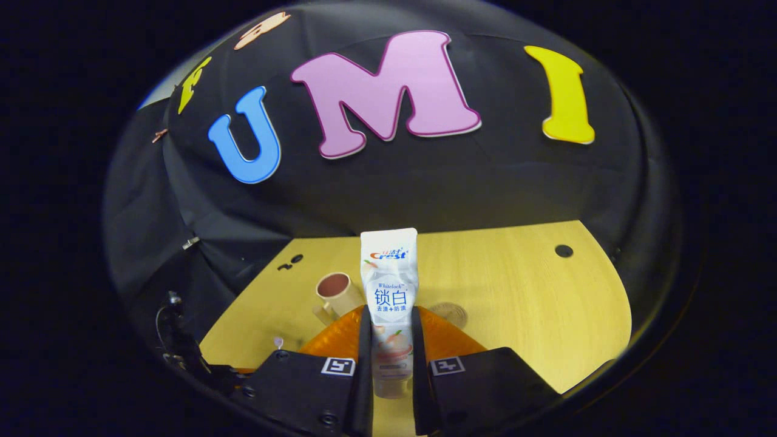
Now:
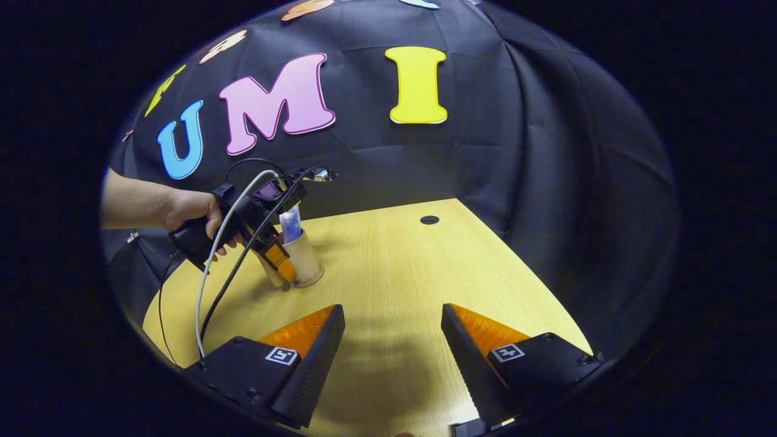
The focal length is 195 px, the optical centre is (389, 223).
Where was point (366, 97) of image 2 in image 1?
[514, 99]
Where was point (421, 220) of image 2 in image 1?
[556, 250]
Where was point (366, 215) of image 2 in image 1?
[498, 236]
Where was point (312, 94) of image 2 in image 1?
[445, 84]
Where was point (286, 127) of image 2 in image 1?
[412, 126]
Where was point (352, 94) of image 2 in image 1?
[499, 92]
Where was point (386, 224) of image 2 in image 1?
[524, 252]
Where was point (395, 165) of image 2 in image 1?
[538, 184]
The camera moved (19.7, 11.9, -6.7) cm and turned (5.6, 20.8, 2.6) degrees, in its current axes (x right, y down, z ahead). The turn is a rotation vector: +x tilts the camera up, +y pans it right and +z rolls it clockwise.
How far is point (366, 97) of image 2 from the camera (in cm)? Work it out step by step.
In image 1: (514, 99)
Lens distortion: too large to triangulate
Depth: about 42.5 cm
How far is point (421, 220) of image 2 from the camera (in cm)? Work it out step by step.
In image 1: (556, 250)
Lens distortion: too large to triangulate
Depth: about 56.6 cm
